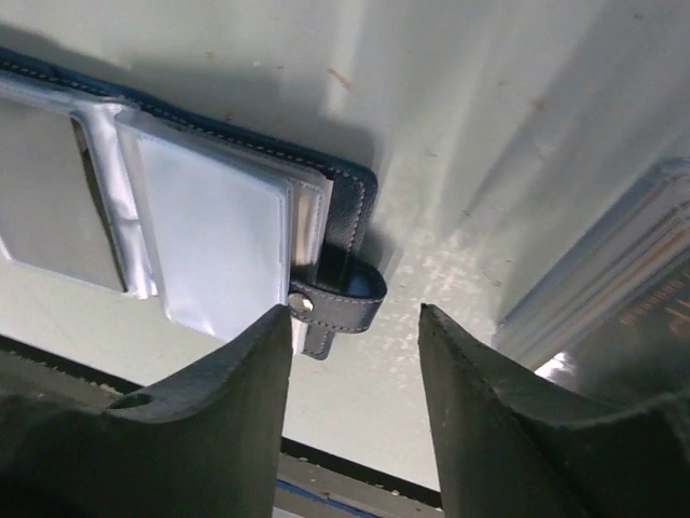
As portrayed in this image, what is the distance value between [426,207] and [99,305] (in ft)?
0.609

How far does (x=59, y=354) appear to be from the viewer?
0.981 ft

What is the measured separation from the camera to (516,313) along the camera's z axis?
162 millimetres

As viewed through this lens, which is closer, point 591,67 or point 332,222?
point 591,67

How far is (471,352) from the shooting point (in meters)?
0.101

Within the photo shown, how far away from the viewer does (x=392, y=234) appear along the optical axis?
153 millimetres

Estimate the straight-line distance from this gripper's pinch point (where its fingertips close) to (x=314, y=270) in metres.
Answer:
0.021

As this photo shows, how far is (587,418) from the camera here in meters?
0.061

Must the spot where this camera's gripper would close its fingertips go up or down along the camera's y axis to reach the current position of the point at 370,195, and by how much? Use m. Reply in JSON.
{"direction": "up", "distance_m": 0.037}

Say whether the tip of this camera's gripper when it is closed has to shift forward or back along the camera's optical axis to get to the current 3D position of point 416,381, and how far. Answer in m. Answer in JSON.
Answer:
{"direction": "forward", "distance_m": 0.062}

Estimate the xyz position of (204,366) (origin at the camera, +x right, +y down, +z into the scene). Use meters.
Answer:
(-0.029, 0.022, 0.095)

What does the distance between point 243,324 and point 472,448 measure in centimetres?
11.8

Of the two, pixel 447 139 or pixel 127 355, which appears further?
pixel 127 355

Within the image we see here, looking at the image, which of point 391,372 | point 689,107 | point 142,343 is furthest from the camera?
point 142,343

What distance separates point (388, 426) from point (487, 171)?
0.168 metres

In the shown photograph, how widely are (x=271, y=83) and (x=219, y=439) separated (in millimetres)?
94

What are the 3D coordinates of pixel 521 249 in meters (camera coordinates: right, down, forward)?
(0.055, -0.003, 0.144)

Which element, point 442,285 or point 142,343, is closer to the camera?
point 442,285

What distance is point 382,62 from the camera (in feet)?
0.376

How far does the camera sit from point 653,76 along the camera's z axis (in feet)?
0.329

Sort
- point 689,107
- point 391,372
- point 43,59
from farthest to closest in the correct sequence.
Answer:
1. point 391,372
2. point 43,59
3. point 689,107

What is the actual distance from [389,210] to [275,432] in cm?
7.3

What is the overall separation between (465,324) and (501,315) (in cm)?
1.5

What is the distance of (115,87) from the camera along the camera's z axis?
5.56 inches

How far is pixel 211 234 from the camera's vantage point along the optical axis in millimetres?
152

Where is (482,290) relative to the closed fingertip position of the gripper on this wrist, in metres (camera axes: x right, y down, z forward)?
(0.045, -0.007, 0.011)

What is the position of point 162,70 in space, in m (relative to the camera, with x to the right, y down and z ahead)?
(-0.052, -0.054, 0.133)
